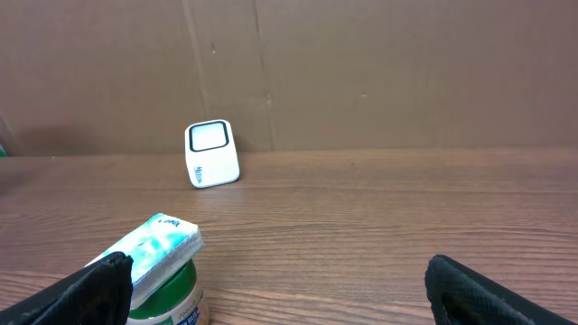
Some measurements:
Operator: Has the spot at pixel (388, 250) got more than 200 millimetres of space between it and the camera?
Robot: yes
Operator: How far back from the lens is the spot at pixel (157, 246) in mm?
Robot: 225 millimetres
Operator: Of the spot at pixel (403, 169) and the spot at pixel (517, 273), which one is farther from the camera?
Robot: the spot at pixel (403, 169)
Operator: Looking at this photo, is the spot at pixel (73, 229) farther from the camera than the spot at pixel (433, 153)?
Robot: no
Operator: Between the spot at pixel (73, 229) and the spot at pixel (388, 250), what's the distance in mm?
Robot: 469 millimetres
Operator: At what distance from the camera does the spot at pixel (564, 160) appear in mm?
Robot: 492 millimetres
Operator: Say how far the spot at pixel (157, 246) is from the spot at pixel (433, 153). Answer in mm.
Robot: 521 millimetres
